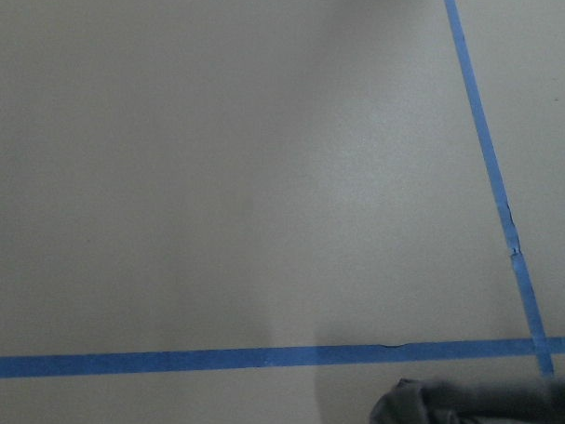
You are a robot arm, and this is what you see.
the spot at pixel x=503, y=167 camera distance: 12.1 inches
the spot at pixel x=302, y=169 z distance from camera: 11.0 inches
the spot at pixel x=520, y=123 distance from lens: 12.8 inches
